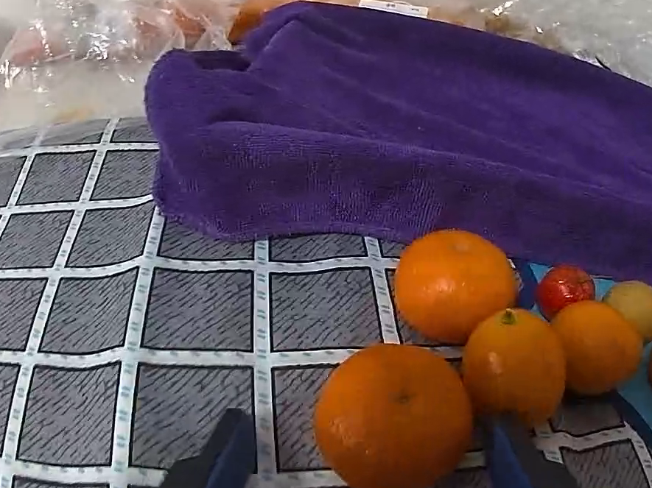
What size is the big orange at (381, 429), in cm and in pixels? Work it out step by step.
Real size ≈ 3.9 cm
Endpoints: (335, 471), (452, 368)
Size in pixels = √((452 − 335)² + (471 − 368)²) = 156 px
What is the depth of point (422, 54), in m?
0.288
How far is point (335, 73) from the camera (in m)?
0.233
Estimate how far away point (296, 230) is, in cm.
16.7
